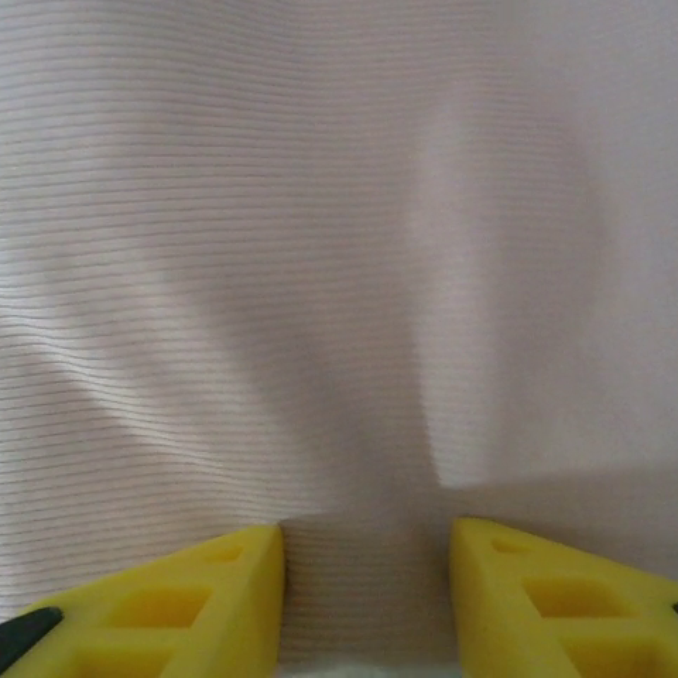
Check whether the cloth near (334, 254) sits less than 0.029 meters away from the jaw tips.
No.
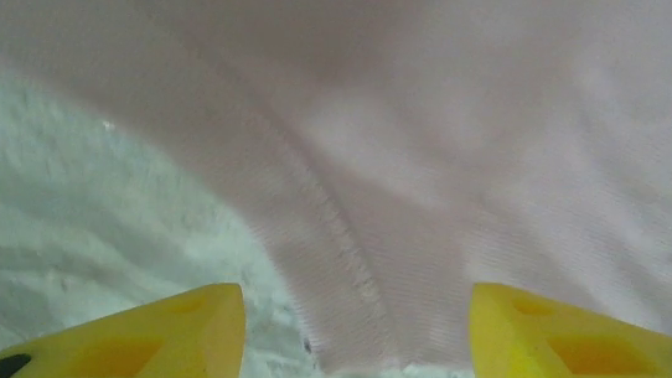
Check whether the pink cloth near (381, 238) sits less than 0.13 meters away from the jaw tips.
Yes.
